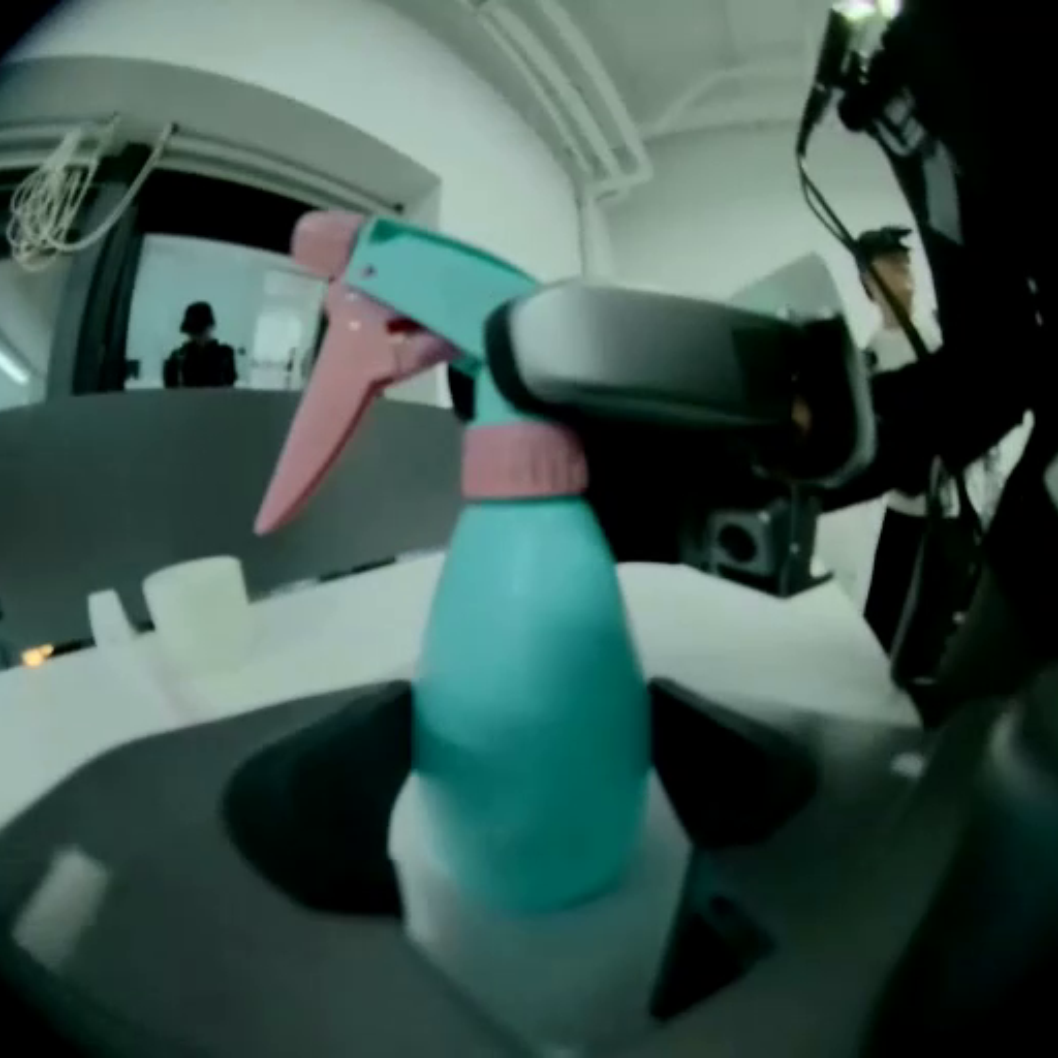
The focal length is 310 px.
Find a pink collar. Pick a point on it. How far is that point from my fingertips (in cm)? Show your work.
Where the fingertips would meet: at (551, 671), depth ≈ 11.0 cm
Pink collar: at (527, 459), depth ≈ 8.1 cm
Ahead = object depth - fingertip depth = 8.1 - 11.0 = -2.9 cm
Right of the fingertips ≈ -0.9 cm
Down from the fingertips ≈ -7.2 cm
Total distance = √(ahead² + right² + down²) = √((-2.9)² + (-0.9)² + (-7.2)²) = 7.8 cm
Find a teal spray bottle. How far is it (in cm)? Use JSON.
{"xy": [527, 685], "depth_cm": 5.5}
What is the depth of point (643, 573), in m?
0.394
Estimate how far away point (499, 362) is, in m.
0.070
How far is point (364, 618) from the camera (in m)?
0.280
